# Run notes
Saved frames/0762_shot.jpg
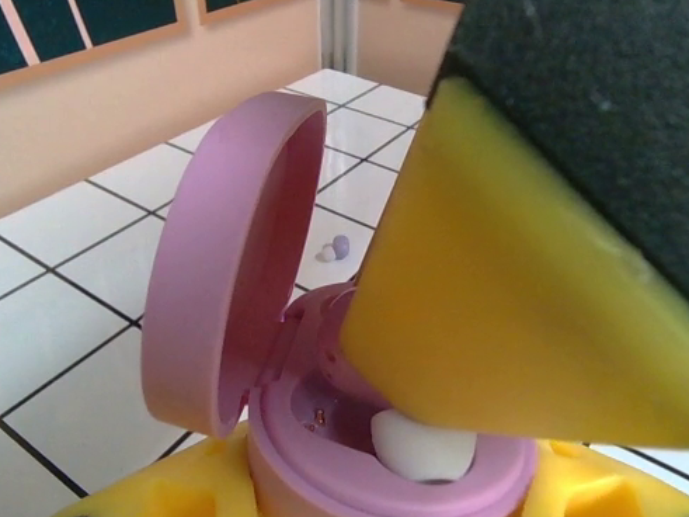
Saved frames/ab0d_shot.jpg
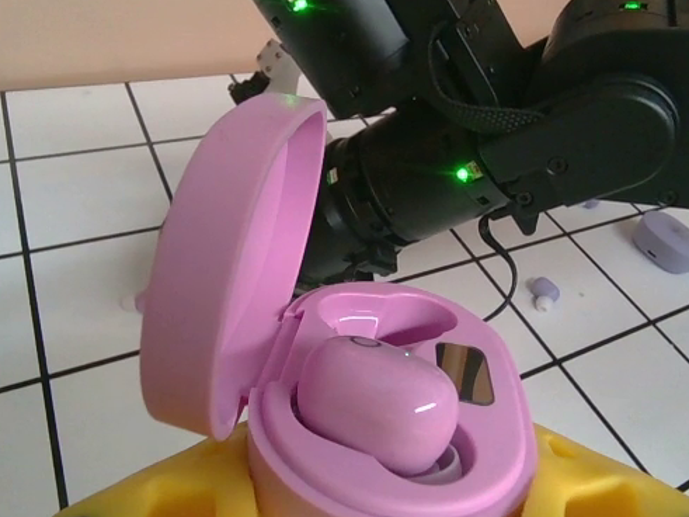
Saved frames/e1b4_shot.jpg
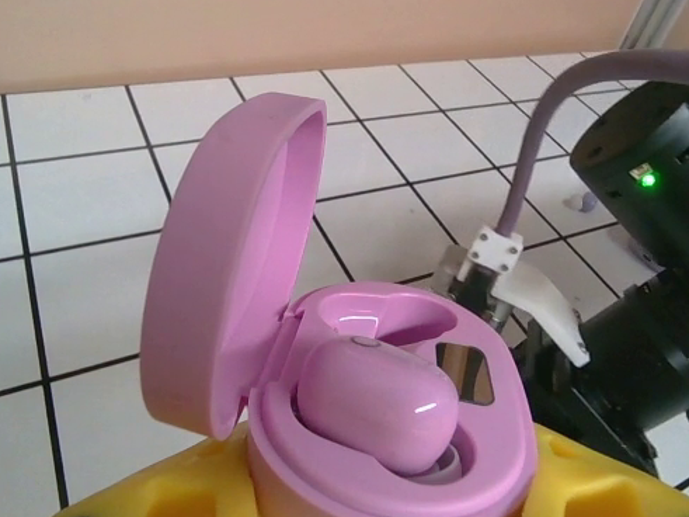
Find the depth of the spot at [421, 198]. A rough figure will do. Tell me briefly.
48 centimetres or so.
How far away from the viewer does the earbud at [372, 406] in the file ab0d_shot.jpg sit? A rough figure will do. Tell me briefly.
Depth: 7 centimetres.
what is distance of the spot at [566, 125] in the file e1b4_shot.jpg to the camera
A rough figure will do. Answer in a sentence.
The spot at [566, 125] in the file e1b4_shot.jpg sits about 61 centimetres away.
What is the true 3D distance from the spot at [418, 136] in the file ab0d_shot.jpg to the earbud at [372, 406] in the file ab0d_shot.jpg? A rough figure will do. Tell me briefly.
Approximately 16 centimetres.
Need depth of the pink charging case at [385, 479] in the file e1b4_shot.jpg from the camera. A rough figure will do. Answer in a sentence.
It's roughly 7 centimetres from the lens.
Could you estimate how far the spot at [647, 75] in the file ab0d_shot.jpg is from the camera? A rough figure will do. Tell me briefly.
16 centimetres from the camera.
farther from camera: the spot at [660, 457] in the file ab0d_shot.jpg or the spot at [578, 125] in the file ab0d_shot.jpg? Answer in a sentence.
It would be the spot at [660, 457] in the file ab0d_shot.jpg.
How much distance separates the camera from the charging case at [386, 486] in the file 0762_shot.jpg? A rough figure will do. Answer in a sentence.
It's 6 centimetres away.
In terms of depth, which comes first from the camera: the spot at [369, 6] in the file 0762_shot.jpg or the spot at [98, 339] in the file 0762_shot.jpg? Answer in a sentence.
I'd say the spot at [98, 339] in the file 0762_shot.jpg.
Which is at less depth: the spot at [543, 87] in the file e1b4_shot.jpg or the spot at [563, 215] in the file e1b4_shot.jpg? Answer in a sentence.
The spot at [563, 215] in the file e1b4_shot.jpg is closer.
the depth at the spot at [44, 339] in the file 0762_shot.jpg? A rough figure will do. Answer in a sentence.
It's about 39 centimetres away.
